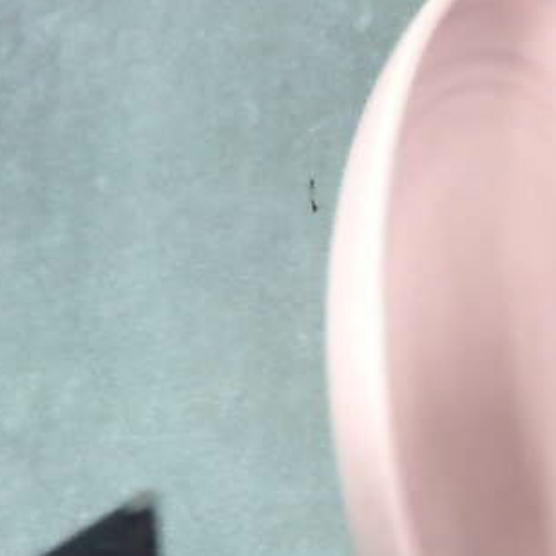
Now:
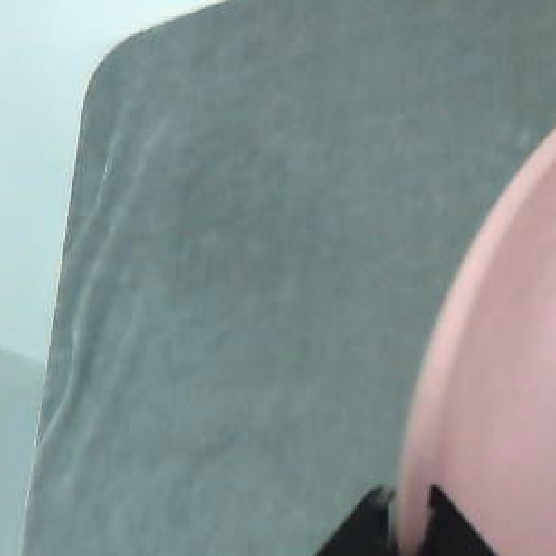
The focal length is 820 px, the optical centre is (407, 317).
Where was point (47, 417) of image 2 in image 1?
out of view
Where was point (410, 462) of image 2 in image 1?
moved
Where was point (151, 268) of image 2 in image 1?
out of view
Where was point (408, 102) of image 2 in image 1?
out of view
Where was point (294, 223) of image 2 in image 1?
[66, 141]
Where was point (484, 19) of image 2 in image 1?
out of view
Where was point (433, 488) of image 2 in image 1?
on the gripper
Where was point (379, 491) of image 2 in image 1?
on the gripper
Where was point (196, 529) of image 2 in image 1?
out of view
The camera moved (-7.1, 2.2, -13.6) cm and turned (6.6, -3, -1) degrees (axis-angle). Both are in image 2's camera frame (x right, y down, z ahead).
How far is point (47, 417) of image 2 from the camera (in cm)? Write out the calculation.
Same point in image 1: out of view, so can't triangulate
Depth by eye ~ 60.2 cm
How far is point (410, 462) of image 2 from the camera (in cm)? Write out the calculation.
Same point in image 1: it moved, so can't triangulate
Depth by eye ~ 11.3 cm
